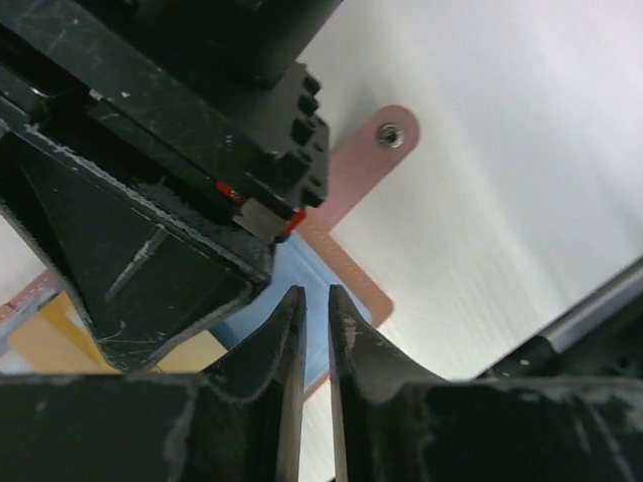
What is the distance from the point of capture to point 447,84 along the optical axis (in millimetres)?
193

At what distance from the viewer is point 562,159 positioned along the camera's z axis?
0.675 ft

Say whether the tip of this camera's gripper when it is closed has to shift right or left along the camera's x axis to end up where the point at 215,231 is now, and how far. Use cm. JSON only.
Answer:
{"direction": "left", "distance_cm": 2.0}

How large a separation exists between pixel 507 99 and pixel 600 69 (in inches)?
2.18

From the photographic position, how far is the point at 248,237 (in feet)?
0.308

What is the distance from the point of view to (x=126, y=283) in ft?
0.364

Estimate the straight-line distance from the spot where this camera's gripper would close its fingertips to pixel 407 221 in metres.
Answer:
0.062

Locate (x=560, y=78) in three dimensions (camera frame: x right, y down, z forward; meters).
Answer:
(0.114, -0.077, 0.206)

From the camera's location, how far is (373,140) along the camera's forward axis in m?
0.182

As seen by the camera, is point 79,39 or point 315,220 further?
point 315,220

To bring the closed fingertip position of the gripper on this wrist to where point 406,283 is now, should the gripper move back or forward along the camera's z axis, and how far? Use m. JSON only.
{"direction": "forward", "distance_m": 0.039}

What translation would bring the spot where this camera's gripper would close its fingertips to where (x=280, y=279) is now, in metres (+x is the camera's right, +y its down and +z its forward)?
(-0.015, -0.003, 0.027)

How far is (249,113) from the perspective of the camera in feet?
0.256

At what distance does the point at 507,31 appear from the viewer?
0.655ft

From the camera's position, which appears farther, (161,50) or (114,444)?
(161,50)

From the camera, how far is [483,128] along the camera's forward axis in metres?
0.197

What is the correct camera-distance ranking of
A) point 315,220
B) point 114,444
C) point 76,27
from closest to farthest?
point 114,444, point 76,27, point 315,220

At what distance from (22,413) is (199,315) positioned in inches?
3.02

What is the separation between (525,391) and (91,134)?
3.20 inches

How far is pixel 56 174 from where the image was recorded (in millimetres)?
95

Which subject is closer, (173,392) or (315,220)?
(173,392)

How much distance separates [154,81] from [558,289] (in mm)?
201

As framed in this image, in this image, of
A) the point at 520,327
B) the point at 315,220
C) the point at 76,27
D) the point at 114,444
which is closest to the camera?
the point at 114,444

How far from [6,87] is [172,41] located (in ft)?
0.091

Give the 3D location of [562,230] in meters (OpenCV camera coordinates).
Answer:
(0.115, -0.005, 0.206)

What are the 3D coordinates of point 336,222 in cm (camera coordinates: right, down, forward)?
(0.6, -0.8, 18.1)
